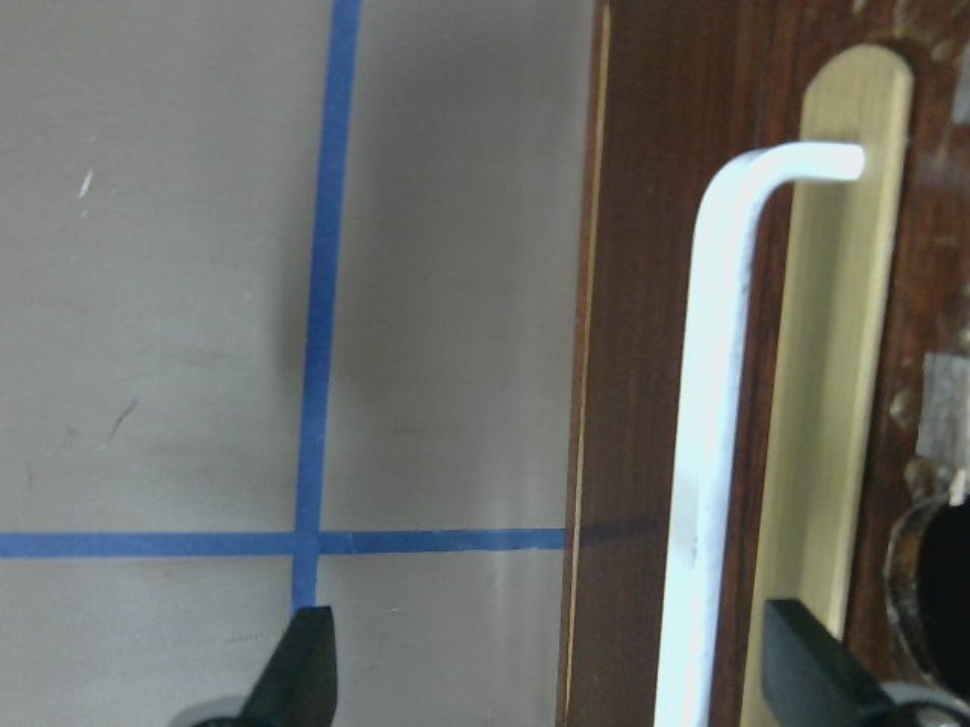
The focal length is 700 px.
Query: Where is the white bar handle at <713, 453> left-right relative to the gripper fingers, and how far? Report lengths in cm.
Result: right by 3.7
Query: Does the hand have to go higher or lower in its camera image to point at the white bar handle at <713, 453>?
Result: up
